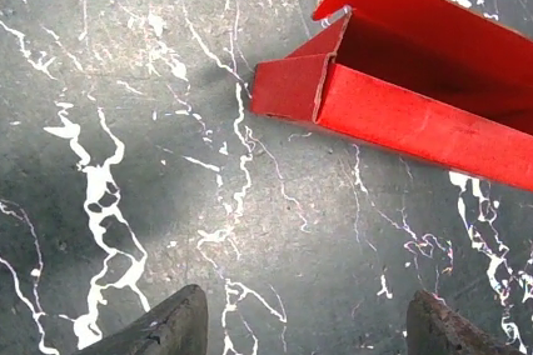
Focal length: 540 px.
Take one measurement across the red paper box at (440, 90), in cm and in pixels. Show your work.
Physical span ≈ 5.7 cm
Edge pixels: (421, 157), (464, 8)
Apparent span = √((464 − 421)² + (157 − 8)²) = 155 px
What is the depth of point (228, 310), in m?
0.279
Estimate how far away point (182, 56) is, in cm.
24.9
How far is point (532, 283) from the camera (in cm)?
36.3
